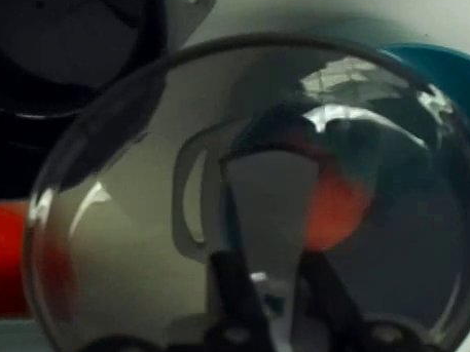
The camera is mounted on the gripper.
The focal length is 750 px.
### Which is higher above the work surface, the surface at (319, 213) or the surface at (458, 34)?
the surface at (319, 213)

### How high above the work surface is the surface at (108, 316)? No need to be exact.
17 cm

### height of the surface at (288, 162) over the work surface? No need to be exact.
16 cm

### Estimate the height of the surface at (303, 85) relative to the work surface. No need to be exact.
16 cm

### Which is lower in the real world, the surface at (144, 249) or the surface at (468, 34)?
the surface at (468, 34)

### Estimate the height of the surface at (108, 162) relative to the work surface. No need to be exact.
16 cm

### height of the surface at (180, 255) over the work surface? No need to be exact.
16 cm

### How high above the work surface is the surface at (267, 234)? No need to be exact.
17 cm

